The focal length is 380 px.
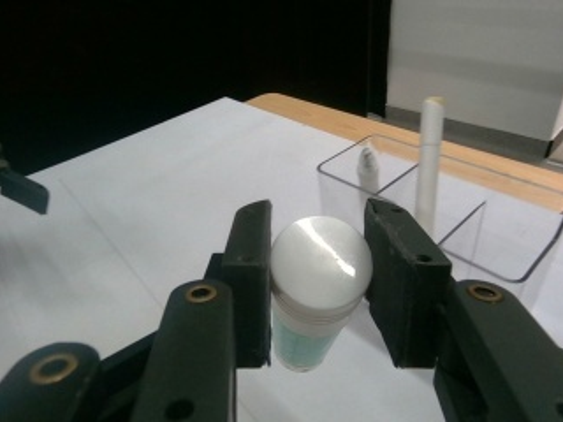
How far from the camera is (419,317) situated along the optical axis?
2.97 inches

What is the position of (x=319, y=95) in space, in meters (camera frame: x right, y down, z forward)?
(0.150, -0.457, 1.513)

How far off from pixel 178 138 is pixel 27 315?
0.313 meters

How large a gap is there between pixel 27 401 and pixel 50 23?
1001mm

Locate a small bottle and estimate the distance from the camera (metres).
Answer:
[315,305], 0.088 metres

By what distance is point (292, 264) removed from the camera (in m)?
0.091

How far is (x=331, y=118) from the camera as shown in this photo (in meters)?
0.589

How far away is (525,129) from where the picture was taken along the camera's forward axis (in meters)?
1.506

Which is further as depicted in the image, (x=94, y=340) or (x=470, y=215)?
(x=94, y=340)

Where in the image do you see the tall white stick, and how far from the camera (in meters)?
(430, 150), 0.227 meters

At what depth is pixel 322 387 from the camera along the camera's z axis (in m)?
0.230

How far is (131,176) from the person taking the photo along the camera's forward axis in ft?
1.561

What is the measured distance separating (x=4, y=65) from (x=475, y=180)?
0.938 m

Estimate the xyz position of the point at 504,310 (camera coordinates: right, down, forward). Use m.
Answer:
(0.037, 0.017, 0.064)

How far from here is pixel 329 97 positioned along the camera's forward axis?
1477mm

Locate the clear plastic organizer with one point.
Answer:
(475, 218)

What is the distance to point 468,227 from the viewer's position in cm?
21.9

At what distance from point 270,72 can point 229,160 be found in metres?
0.986

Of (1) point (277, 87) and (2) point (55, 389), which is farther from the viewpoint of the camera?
(1) point (277, 87)

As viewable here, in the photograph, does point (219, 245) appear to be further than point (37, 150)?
No
